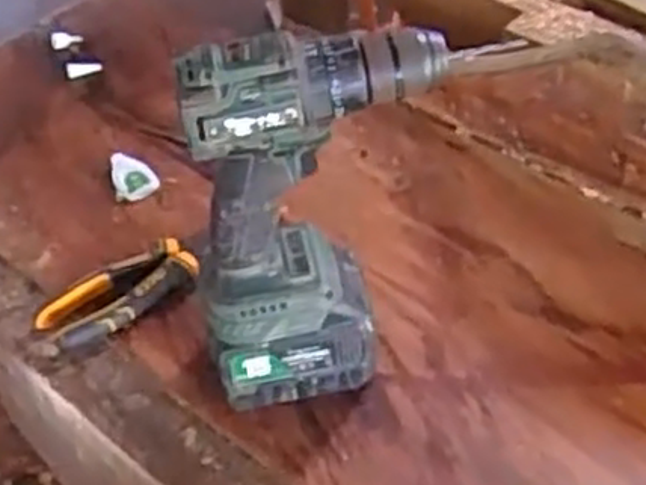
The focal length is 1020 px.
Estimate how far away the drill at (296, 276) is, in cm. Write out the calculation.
Opposite edges: (341, 34), (341, 394)
True span ≈ 22.9 cm
Apparent span = 394 - 34 = 360 px
Depth = focal length · true span / apparent span = 1020 · 22.9 / 360 = 64.9 cm
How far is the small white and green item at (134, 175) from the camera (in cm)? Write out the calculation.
Opposite edges: (110, 179), (160, 180)
True span ≈ 4.4 cm
Apparent span = √((160 - 110)² + (180 - 179)²) = 50 px
Depth = focal length · true span / apparent span = 1020 · 4.4 / 50 = 89.8 cm
